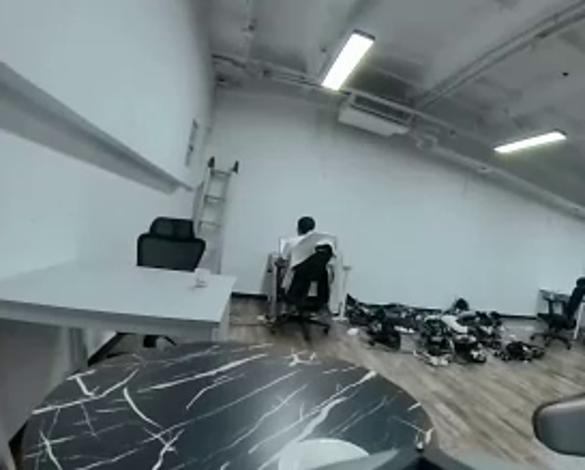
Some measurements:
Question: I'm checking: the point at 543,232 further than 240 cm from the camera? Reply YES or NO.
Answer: YES

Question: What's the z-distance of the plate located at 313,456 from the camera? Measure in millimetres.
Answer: 458 mm

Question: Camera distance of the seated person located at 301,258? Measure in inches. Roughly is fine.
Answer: 123 in

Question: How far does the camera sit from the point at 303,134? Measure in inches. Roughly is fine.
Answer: 189 in

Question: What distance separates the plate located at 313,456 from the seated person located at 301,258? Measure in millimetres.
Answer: 2678 mm

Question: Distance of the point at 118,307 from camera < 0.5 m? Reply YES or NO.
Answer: NO

